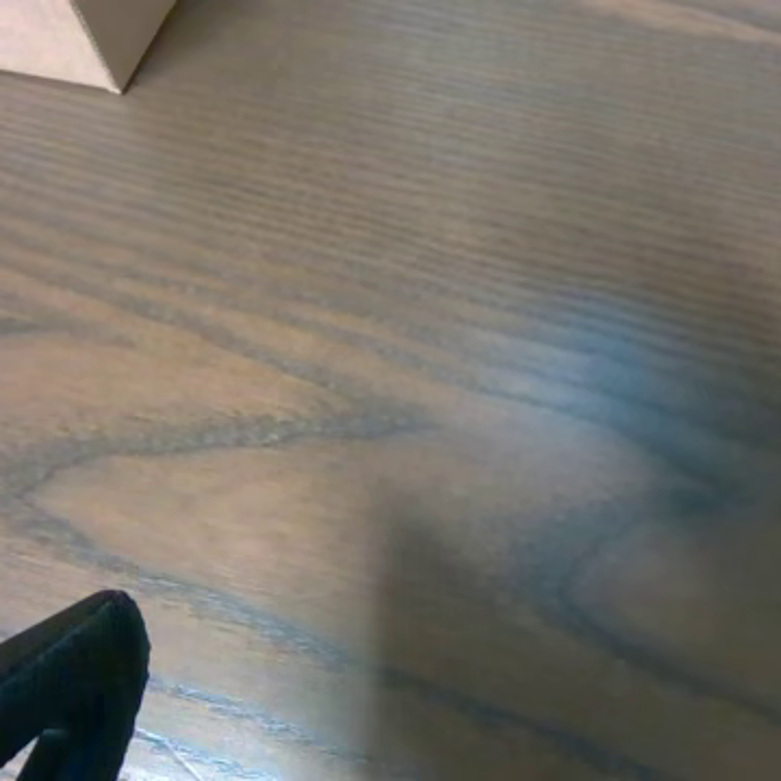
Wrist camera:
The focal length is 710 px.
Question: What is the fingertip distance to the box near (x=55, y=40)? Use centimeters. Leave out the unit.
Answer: 23.4

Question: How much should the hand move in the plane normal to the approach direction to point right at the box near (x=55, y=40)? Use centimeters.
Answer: left: 13.6, up: 8.0

